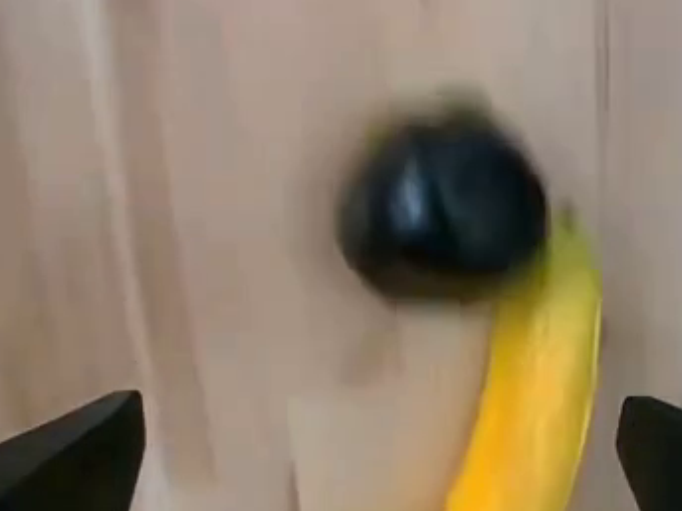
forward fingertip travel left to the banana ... 0.107 metres
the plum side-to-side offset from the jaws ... right: 0.022 metres
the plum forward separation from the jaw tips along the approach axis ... 0.097 metres
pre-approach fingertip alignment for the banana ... right: 0.045 metres / down: 0.087 metres
